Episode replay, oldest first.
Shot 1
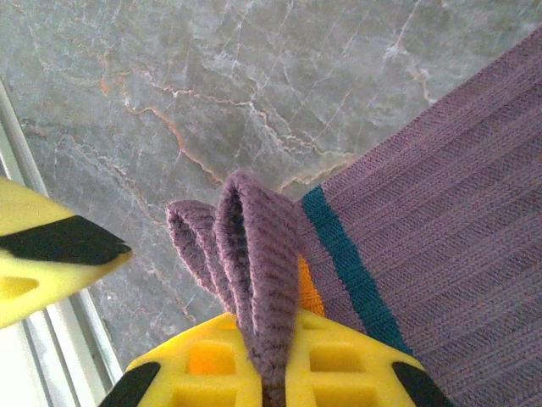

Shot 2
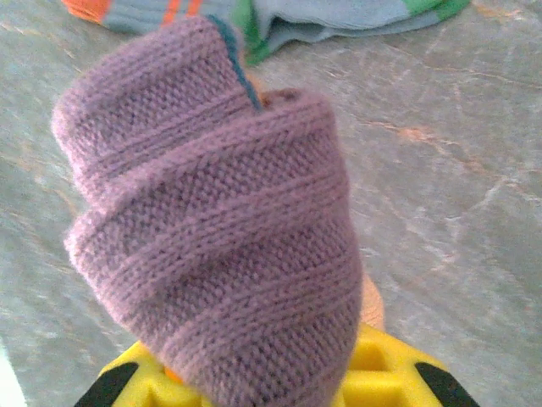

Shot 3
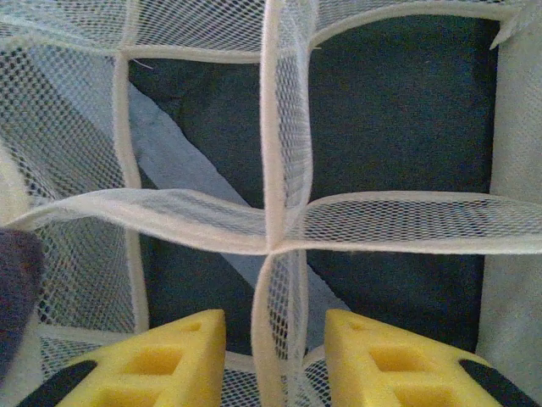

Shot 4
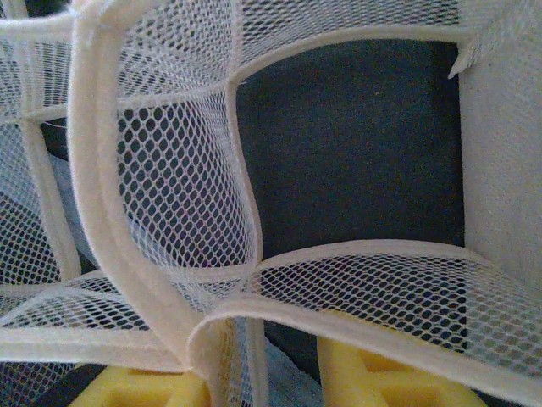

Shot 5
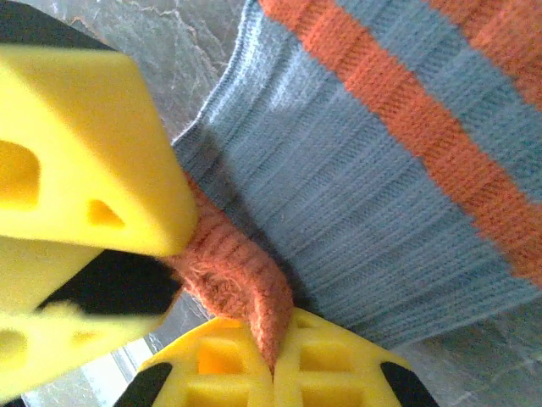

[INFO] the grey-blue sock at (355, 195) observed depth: 7.5 cm
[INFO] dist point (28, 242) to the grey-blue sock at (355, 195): 6.6 cm
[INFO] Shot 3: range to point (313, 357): 13.6 cm
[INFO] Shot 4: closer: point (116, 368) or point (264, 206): point (116, 368)
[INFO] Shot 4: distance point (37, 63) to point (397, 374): 15.1 cm
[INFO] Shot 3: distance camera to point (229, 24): 12.8 cm
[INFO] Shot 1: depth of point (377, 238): 10.6 cm
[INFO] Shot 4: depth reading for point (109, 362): 6.3 cm
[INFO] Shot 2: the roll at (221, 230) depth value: 5.3 cm
